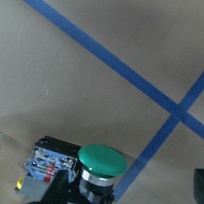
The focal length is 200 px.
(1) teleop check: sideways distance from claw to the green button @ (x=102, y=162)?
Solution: left 22 millimeters
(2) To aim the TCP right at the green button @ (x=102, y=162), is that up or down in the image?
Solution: up
